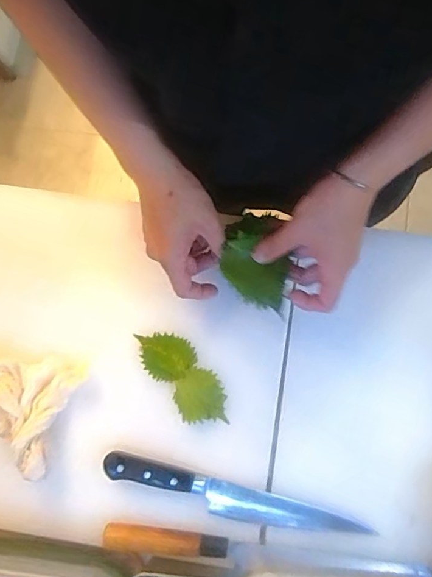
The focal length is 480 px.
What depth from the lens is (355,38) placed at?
365 mm

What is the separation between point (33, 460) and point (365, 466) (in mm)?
390

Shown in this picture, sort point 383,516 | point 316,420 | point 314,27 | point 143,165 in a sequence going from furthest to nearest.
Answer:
point 316,420 > point 383,516 > point 143,165 > point 314,27

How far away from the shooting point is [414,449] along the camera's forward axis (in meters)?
0.585

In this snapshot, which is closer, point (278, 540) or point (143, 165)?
point (143, 165)

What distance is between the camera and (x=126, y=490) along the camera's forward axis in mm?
582

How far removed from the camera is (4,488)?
23.75 inches

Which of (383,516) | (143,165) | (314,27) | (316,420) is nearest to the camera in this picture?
(314,27)

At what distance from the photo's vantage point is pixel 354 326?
0.651 m

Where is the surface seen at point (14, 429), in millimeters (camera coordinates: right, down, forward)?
(-229, 160, 585)

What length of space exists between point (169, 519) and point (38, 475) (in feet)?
0.512

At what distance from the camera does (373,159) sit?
0.421m

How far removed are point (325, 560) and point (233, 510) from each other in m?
0.119

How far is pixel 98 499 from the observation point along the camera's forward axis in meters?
0.578

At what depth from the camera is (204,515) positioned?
0.579 meters

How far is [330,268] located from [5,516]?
1.580ft

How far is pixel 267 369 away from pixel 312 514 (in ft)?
0.578

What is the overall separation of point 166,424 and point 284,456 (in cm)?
15.2

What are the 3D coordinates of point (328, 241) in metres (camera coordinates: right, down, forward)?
(0.113, -0.048, 0.466)

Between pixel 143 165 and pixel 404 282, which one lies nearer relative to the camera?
pixel 143 165

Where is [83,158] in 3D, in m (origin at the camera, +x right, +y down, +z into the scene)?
(-0.467, -0.468, 1.729)

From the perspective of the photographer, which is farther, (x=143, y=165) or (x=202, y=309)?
(x=202, y=309)

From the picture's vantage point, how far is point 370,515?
1.847ft
